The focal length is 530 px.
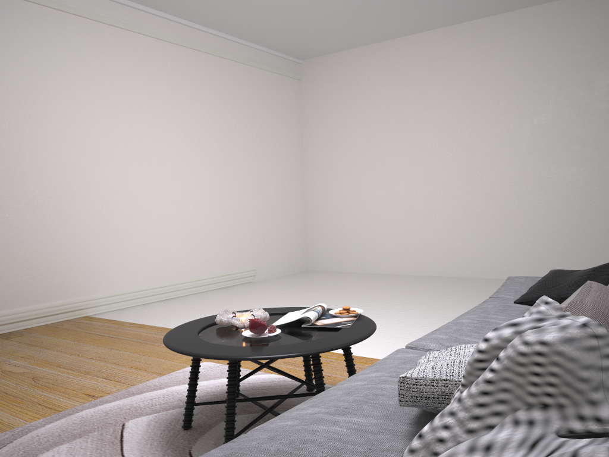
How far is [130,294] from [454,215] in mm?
4026

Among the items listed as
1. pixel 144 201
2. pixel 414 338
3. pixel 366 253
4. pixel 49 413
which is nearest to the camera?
pixel 49 413

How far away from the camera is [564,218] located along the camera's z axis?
20.0ft

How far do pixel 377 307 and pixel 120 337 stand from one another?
230cm

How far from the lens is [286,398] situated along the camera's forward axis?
2396 mm

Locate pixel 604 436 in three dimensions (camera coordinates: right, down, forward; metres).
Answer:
(0.34, 0.25, 0.64)

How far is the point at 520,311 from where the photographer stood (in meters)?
2.42

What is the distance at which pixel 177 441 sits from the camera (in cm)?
222

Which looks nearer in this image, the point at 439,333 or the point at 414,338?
the point at 439,333

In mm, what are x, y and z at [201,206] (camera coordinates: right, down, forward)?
(-1504, -277, 6378)

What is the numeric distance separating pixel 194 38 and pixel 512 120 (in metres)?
3.95

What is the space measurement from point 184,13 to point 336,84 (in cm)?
251

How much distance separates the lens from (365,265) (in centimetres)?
761

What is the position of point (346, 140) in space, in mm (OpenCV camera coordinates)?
(303, -1285, 7668)

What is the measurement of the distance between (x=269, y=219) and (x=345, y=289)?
1806 mm

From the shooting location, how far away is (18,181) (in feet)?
15.2

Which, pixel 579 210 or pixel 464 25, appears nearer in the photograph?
pixel 579 210

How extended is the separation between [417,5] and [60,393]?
17.2 feet

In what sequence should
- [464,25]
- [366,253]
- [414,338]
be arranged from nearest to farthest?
[414,338] → [464,25] → [366,253]

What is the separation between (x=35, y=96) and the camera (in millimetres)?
4754

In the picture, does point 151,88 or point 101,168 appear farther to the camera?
point 151,88

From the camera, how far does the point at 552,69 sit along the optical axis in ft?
19.9

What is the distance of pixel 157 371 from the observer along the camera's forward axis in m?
3.25
